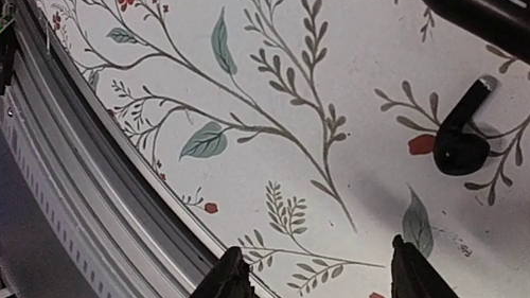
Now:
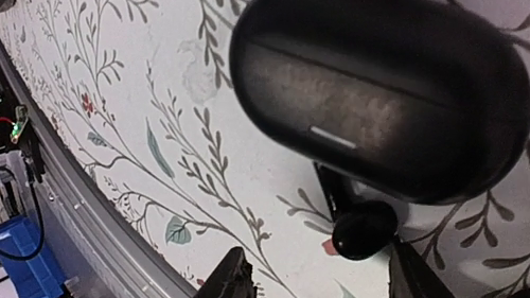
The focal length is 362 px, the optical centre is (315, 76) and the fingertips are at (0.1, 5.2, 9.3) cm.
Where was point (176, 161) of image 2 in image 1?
[248, 55]
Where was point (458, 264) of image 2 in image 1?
out of view
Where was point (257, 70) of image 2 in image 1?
out of view
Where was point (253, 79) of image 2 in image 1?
out of view
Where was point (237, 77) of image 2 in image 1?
out of view
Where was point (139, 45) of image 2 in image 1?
out of view
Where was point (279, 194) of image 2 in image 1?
[378, 88]
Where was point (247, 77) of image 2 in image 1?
out of view
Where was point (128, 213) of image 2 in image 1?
[132, 124]
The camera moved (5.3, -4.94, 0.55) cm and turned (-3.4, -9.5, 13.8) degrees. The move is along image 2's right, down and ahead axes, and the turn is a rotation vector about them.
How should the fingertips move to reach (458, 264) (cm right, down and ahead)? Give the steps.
Same point in image 1: out of view, so can't triangulate
Depth ≈ 8.4 cm
Right of the camera ≈ 3.9 cm
Down from the camera ≈ 5.1 cm
Offset = (right, down, depth) - fingertips = (3.9, 5.1, 8.4) - (0.1, 5.2, 9.3) = (3.8, -0.1, -0.9) cm
Would closing now pinch that exact spot? maybe
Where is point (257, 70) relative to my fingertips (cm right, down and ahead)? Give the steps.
Same point in image 1: out of view, so can't triangulate
Depth ≈ 7.5 cm
Right of the camera = (x - centre x) × depth / focal length = (257 - 315) × 7.5 / 362 = -1.2 cm
Down from the camera = (y - centre y) × depth / focal length = (70 - 76) × 7.5 / 362 = -0.1 cm
Offset = (right, down, depth) - fingertips = (-1.2, -0.1, 7.5) - (0.1, 5.2, 9.3) = (-1.3, -5.3, -1.8) cm
Would closing now pinch that exact spot? no
